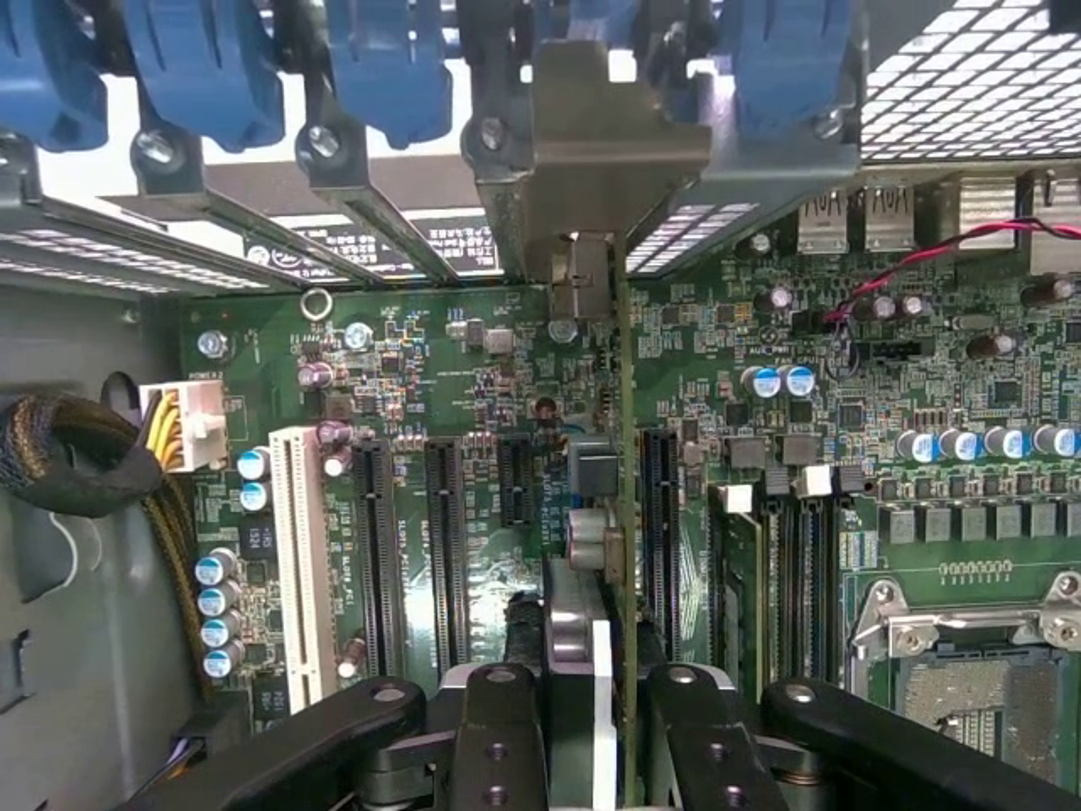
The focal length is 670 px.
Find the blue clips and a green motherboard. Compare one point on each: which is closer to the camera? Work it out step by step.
Blue clips: pixel (201, 70), depth ≈ 6.7 cm
Green motherboard: pixel (421, 370), depth ≈ 19.0 cm
Compare the depths: 6.7 < 19.0
Answer: blue clips
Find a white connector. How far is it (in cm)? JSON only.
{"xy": [191, 423], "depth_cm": 17.1}
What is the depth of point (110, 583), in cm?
16.7
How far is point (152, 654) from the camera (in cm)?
18.1
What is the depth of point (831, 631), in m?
0.194
